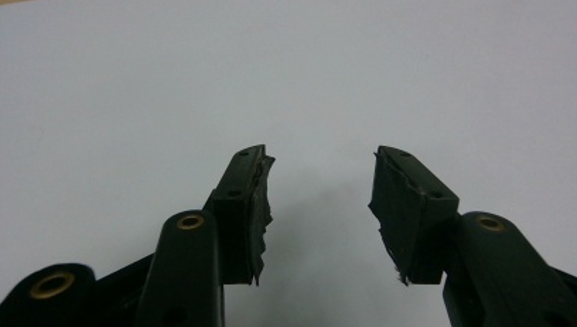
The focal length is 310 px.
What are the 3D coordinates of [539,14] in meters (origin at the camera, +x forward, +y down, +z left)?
(0.270, -0.134, -0.226)

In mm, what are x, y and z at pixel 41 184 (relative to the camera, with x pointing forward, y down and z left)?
(165, 11, 132)

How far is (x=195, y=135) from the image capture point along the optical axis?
0.19 m

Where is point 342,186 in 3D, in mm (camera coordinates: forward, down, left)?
(167, 12, -30)

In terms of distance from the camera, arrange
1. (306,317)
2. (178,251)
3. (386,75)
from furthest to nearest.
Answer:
(386,75), (306,317), (178,251)

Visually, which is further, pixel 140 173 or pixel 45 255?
pixel 140 173

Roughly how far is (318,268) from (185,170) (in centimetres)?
8.9

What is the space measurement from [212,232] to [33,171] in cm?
16.0

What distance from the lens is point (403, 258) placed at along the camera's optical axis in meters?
0.08

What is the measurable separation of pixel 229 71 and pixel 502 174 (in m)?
0.19

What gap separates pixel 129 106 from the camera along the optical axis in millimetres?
199

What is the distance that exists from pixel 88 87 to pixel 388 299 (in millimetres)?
224

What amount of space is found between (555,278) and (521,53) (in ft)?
0.83

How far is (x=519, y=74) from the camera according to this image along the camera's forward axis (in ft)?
0.73

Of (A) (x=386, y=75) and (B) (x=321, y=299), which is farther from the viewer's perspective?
(A) (x=386, y=75)

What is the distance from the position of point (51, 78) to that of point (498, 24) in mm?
355

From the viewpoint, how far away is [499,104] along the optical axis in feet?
0.68

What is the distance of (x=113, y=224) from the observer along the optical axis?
0.15 m

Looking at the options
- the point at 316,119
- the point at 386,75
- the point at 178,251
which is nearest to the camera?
the point at 178,251

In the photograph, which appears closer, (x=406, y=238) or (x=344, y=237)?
(x=406, y=238)

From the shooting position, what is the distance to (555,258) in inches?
5.72

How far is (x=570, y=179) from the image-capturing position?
171mm

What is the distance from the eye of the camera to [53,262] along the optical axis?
0.14m
